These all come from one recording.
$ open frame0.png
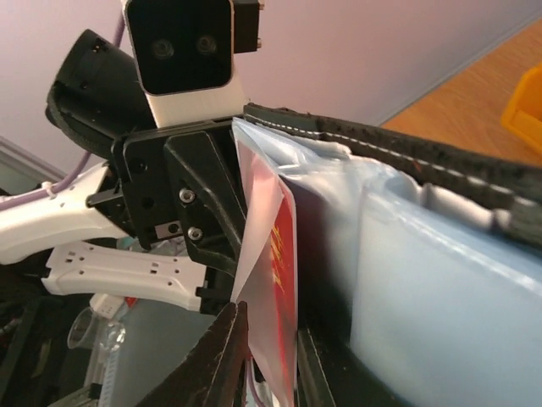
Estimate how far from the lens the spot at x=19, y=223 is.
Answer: 0.317 m
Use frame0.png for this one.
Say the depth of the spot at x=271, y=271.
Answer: 0.086 m
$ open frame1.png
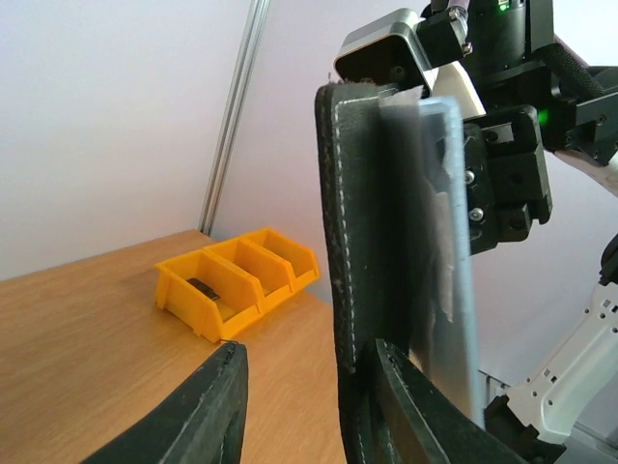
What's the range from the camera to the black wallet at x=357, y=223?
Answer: 0.095 m
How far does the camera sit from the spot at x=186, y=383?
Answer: 0.070 m
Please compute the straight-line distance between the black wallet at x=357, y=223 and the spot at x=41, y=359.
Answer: 0.579 m
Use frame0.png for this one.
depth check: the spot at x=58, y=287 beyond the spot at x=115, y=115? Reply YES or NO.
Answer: YES
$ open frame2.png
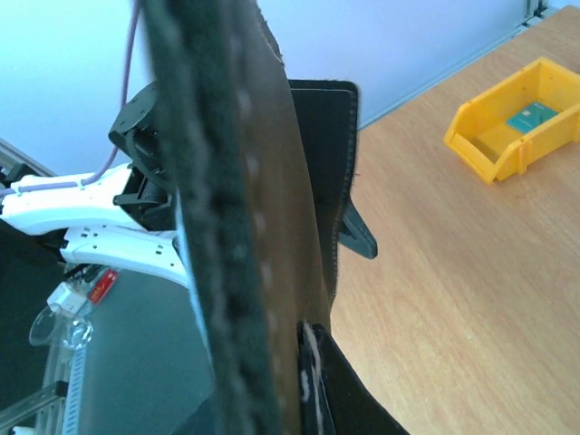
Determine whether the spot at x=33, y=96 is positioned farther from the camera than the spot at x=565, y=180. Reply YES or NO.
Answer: YES
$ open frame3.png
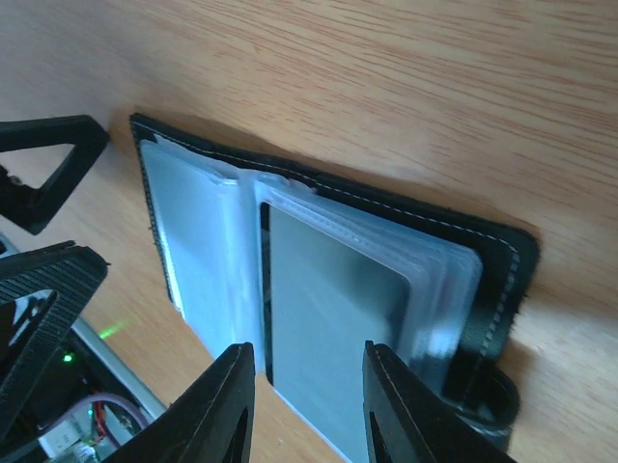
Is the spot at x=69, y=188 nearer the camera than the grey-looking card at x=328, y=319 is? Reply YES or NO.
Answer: NO
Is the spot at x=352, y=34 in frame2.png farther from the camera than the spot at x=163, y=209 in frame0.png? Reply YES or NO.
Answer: YES
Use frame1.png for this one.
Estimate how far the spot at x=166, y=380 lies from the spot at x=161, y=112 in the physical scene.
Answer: 0.509 m
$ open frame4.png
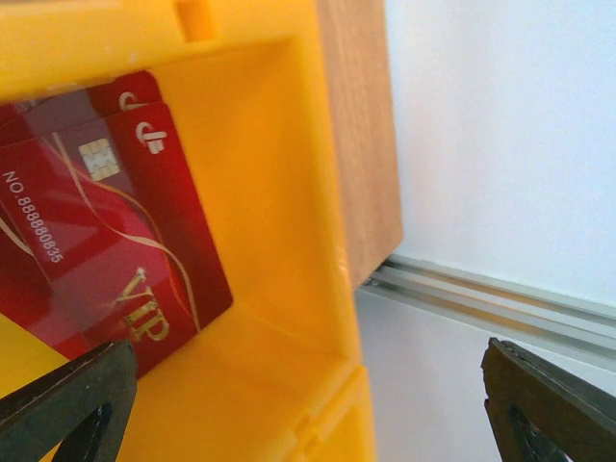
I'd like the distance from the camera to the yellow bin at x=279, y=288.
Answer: 0.129 m
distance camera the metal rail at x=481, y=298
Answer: 0.288 m
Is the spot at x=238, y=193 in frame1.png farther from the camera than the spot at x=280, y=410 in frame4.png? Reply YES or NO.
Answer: YES
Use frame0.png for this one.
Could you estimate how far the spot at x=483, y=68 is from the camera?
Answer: 0.530 m
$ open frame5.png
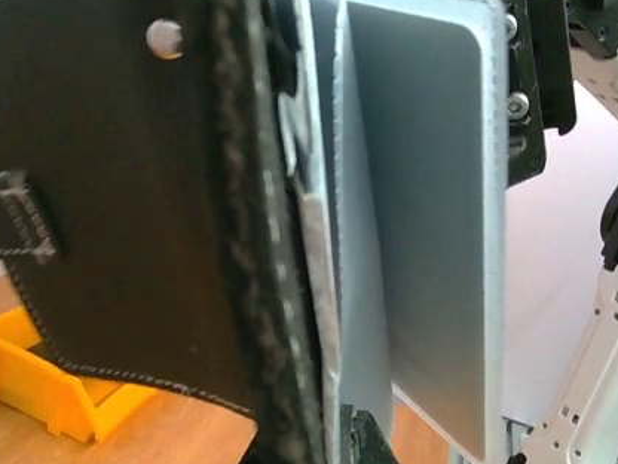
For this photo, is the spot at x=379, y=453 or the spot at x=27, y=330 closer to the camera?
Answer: The spot at x=379, y=453
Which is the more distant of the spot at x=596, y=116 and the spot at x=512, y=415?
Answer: The spot at x=512, y=415
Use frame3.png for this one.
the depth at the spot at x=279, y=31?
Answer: 0.101 m
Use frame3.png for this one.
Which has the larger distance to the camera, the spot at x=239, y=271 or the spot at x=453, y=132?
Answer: The spot at x=239, y=271
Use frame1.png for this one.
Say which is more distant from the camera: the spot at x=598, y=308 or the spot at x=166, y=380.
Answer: The spot at x=166, y=380
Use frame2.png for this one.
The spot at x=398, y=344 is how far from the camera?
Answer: 0.495 m
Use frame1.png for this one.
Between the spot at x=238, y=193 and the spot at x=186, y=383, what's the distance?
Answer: 0.932 m
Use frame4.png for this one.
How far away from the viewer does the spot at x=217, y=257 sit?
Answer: 0.147 m
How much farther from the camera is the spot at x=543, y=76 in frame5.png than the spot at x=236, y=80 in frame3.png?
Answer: 0.058 m
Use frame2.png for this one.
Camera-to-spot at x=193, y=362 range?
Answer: 0.636 m
